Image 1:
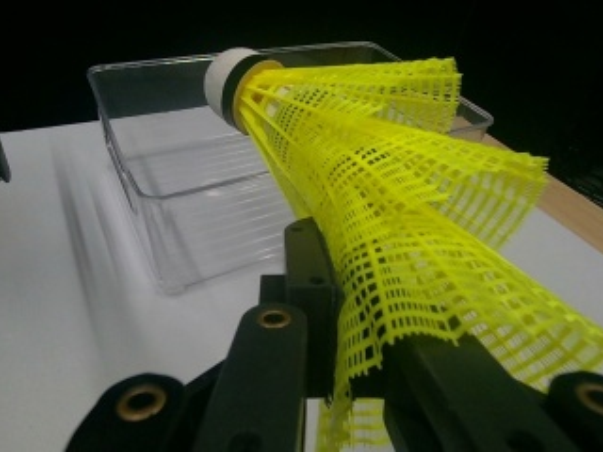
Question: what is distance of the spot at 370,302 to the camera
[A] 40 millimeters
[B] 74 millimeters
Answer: [B]

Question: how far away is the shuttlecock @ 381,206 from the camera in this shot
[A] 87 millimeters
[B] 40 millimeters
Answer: [A]

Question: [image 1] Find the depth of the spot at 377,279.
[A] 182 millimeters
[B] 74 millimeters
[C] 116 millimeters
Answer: [B]

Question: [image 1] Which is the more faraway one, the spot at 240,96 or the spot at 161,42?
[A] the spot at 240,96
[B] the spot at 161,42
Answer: [B]

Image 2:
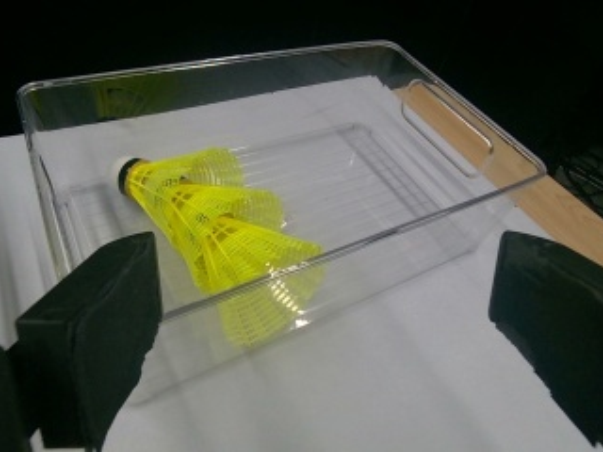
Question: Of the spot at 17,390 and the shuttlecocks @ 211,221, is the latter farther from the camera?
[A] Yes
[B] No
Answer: [A]

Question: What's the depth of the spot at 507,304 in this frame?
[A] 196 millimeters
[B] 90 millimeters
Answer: [B]

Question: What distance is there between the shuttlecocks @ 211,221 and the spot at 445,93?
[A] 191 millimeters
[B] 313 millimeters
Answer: [A]

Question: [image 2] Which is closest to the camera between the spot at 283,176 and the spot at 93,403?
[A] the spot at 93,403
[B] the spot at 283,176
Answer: [A]

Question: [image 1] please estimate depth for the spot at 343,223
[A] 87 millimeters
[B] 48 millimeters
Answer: [A]

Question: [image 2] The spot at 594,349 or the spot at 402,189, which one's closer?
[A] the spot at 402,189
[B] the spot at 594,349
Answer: [B]

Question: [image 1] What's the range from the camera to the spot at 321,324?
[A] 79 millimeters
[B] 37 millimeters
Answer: [A]

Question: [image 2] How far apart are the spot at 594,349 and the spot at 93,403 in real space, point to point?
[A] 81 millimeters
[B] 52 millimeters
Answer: [A]

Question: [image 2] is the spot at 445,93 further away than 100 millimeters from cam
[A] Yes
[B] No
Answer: [A]

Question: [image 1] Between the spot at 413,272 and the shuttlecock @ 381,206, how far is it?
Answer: 18 millimeters

